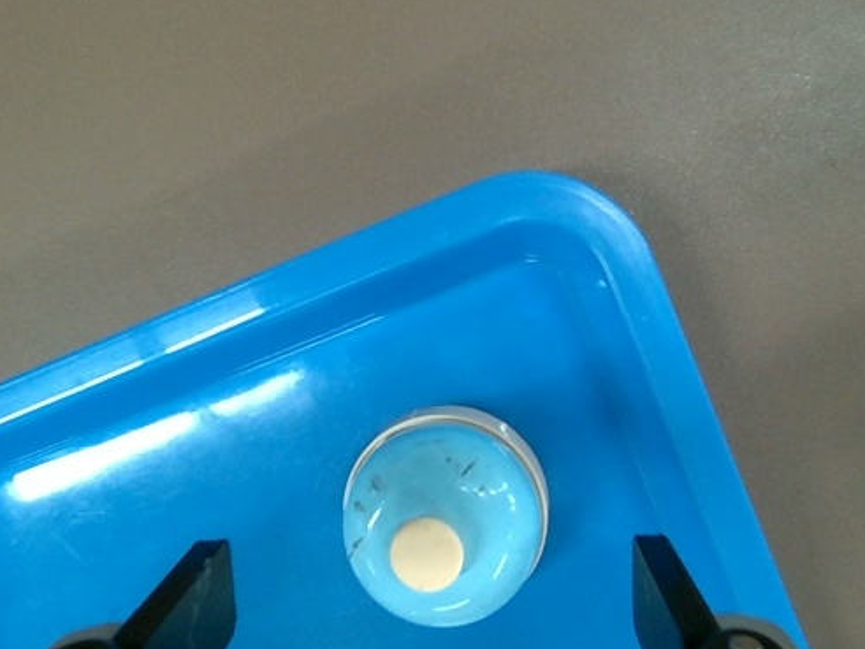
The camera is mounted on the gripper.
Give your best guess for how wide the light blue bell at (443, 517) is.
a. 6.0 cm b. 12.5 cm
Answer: a
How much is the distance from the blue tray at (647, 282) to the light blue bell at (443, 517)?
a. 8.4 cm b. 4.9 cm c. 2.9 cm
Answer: a
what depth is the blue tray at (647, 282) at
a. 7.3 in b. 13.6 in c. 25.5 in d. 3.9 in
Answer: a
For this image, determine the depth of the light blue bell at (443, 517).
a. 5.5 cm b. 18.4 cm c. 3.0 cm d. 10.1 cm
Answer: b
